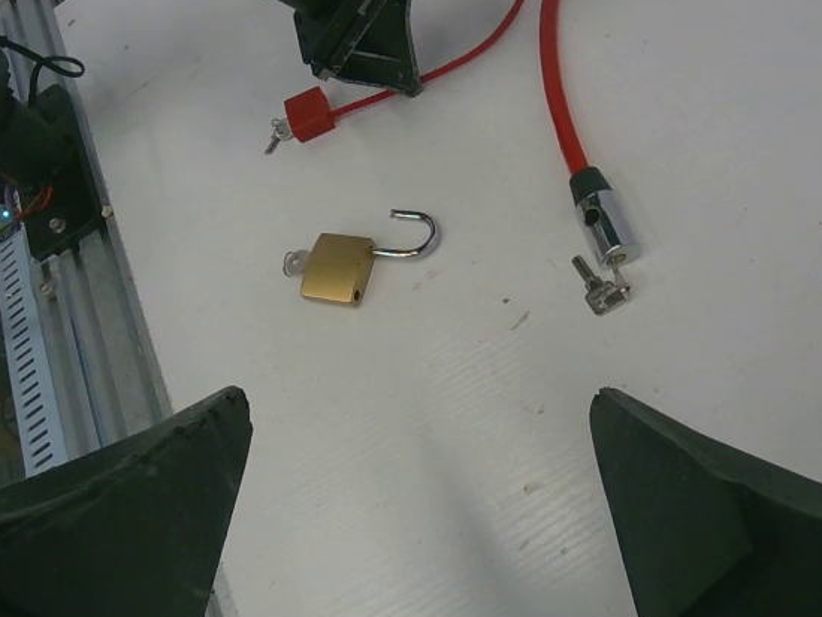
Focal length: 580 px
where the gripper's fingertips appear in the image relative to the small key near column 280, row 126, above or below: Below
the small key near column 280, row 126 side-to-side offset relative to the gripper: Left 12 centimetres
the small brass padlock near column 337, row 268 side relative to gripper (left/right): Left
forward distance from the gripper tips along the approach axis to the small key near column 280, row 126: 34 centimetres
